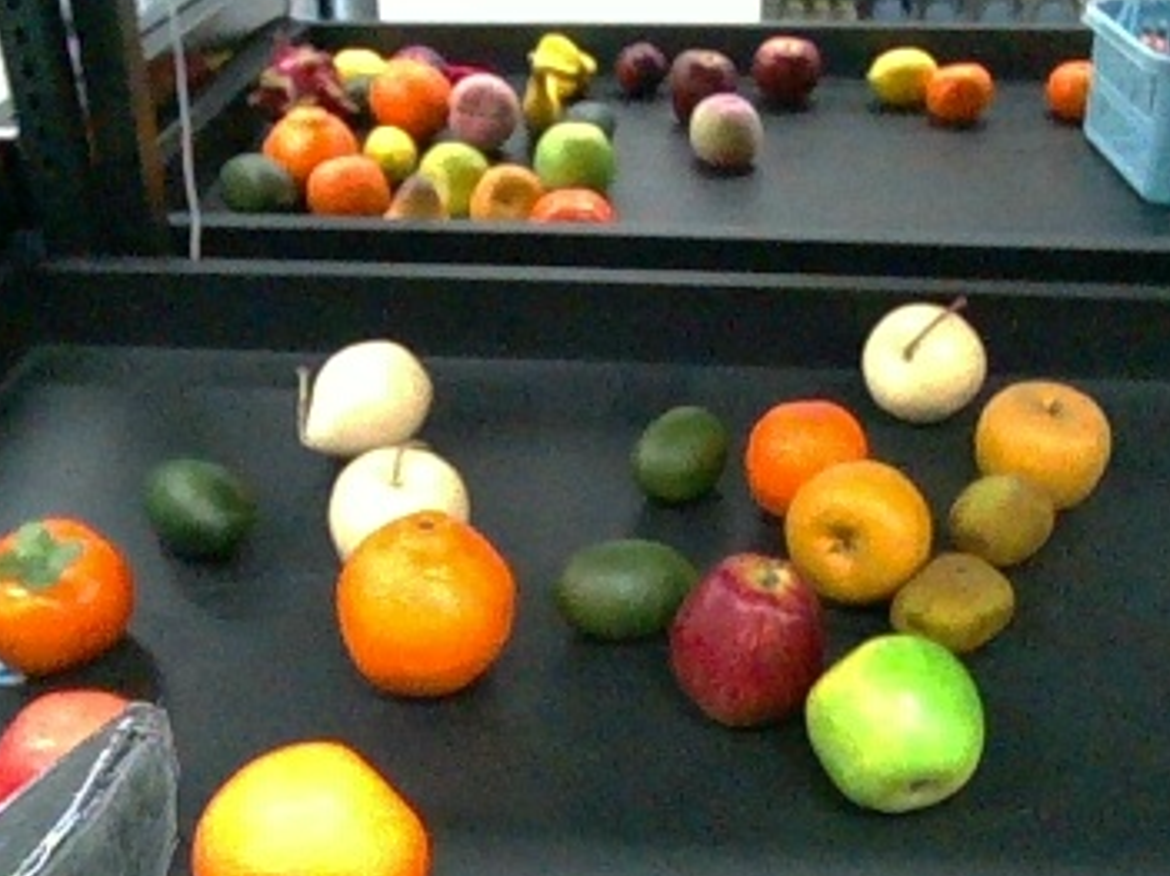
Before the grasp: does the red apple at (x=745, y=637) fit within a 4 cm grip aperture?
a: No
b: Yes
a
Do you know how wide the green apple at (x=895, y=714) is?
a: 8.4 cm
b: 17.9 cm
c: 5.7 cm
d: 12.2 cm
a
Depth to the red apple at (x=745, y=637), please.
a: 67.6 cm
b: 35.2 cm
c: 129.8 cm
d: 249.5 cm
a
